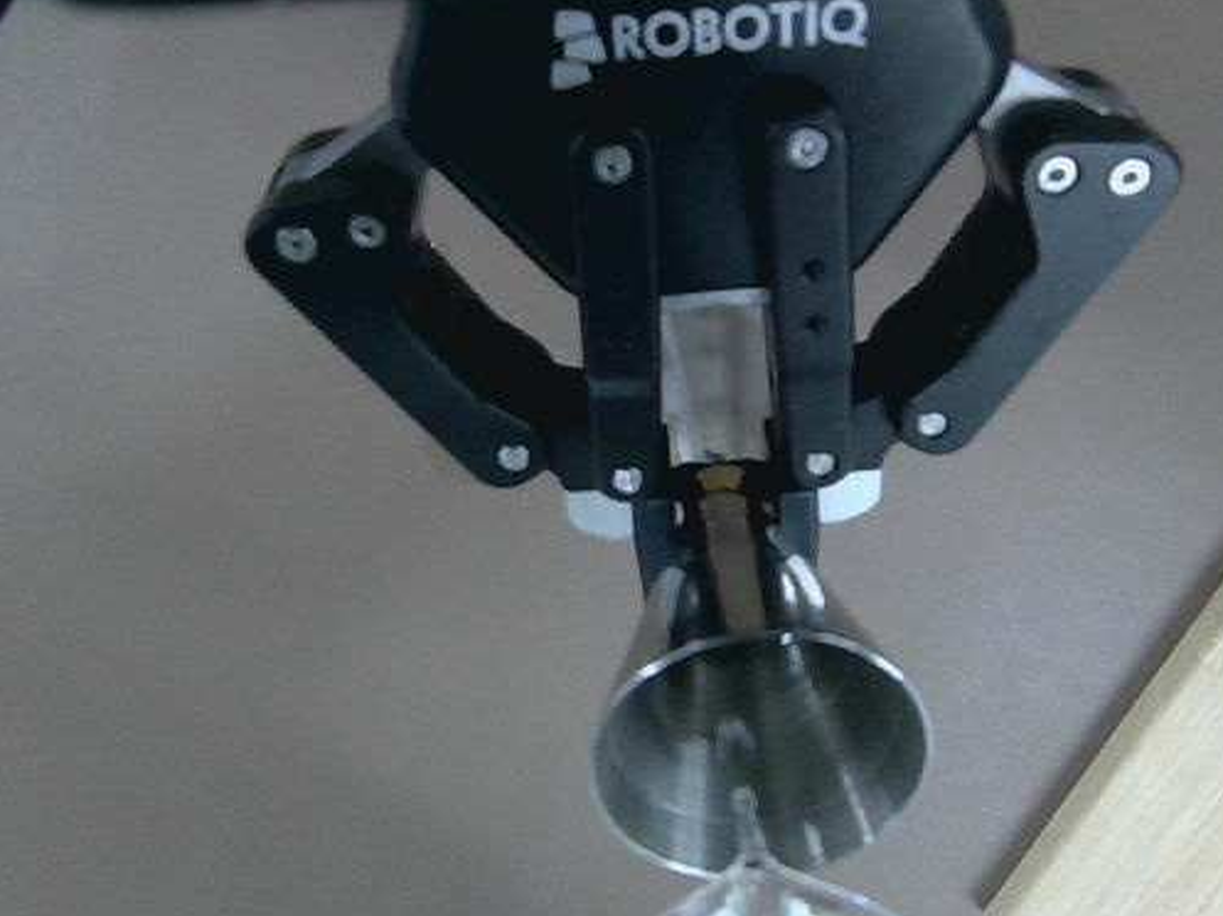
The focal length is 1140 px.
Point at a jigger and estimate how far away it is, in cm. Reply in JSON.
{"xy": [751, 685], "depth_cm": 17.0}
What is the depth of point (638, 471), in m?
0.175
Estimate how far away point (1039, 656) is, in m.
0.427
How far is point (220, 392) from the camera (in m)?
0.399
